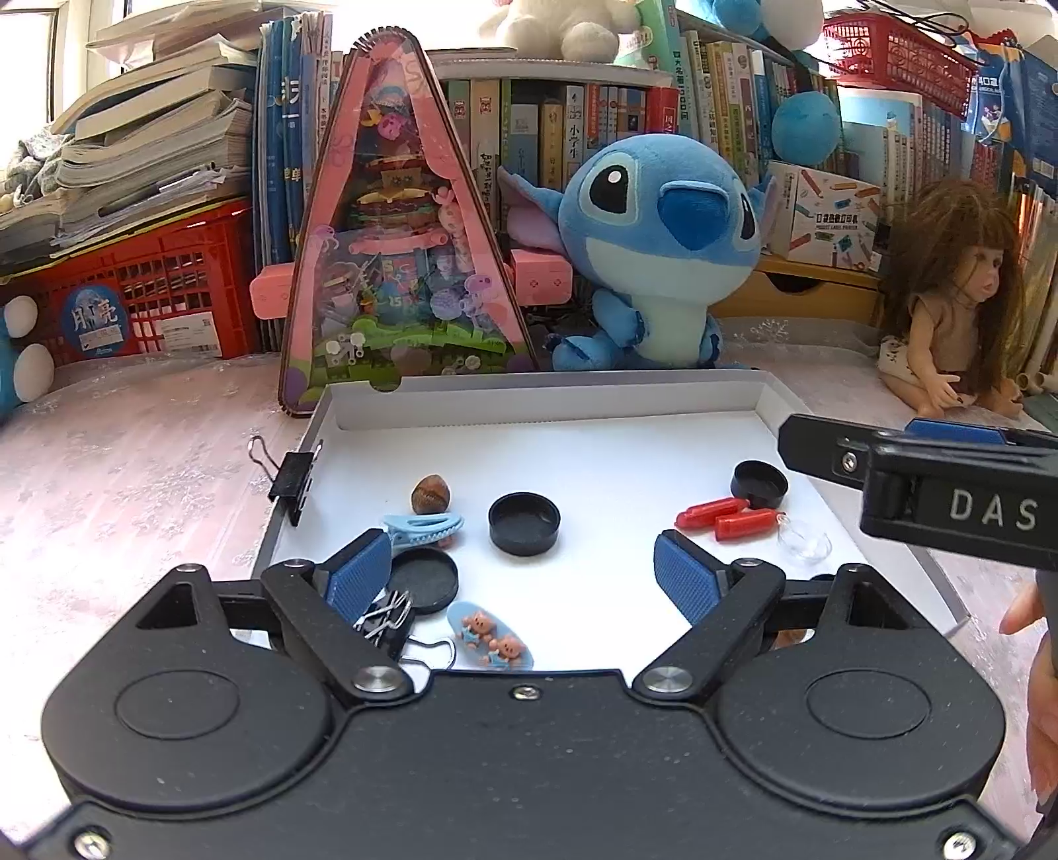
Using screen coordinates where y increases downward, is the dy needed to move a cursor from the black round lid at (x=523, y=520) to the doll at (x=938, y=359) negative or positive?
negative
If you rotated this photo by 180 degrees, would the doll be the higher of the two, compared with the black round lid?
no
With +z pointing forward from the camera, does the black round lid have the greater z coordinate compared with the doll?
no
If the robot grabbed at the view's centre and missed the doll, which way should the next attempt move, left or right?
right
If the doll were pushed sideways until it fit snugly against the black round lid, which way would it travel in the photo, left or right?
left
